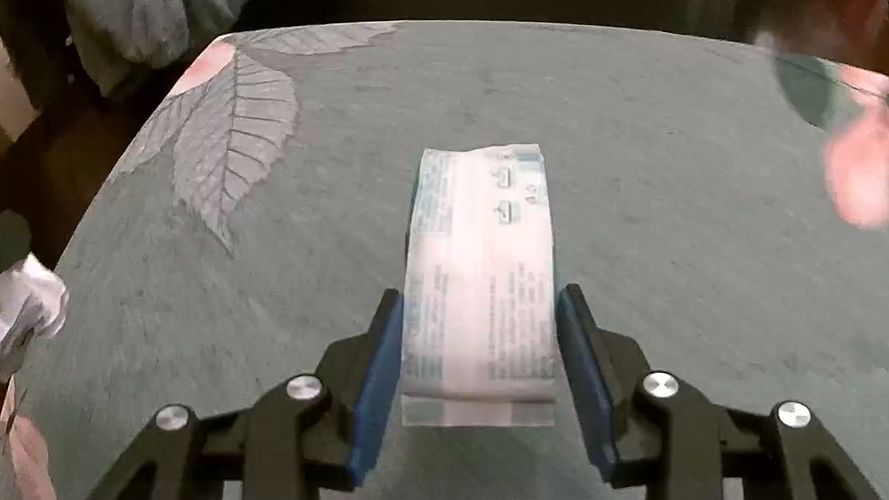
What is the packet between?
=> It is between the two fingers of the gripper.
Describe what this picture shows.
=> A gripper with two dark fingers and blue pads is around a white packet with faint printing, over a grey-green surface patterned with leaves and pink flowers.
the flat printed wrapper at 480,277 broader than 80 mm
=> No.
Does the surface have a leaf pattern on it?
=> Yes, it does.
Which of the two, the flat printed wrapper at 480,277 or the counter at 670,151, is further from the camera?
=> The counter.
